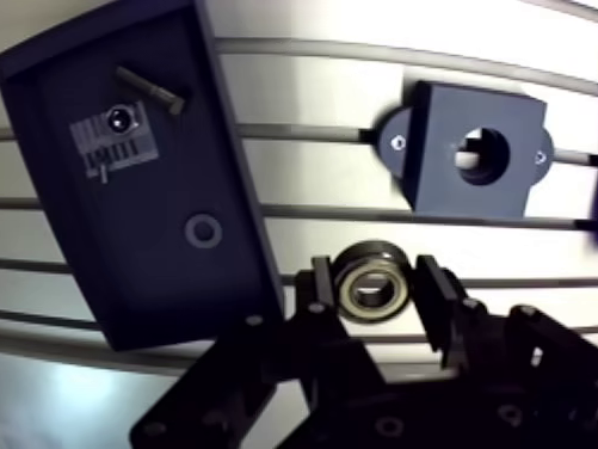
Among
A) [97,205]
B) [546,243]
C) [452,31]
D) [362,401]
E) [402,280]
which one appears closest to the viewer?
[362,401]

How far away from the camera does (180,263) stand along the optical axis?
29.3 centimetres

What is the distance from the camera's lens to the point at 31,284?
0.306 metres

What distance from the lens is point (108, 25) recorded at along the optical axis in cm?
20.5

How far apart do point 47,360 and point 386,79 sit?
0.327 metres

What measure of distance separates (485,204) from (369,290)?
0.119 m

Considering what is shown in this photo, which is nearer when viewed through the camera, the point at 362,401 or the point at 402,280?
the point at 362,401

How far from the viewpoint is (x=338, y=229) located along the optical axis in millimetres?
292

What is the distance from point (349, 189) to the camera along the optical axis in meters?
0.280

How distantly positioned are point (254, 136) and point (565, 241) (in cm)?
23.6

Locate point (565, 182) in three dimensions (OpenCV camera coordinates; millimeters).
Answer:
(185, -30, 279)

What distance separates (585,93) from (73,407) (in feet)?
1.547

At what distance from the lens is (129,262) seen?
291 millimetres

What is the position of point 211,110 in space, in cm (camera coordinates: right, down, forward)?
(-4.9, -6.5, 25.1)

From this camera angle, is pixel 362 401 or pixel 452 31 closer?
pixel 362 401

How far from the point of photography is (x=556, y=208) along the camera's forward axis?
0.942ft

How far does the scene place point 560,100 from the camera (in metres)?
0.255

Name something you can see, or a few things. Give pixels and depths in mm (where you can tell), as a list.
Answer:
- steel ring bearing (373, 277)
- bolt (148, 88): 233 mm
- dark grey housing (473, 155): 269 mm
- dark flat tray (136, 179): 267 mm
- small washer (203, 231): 281 mm
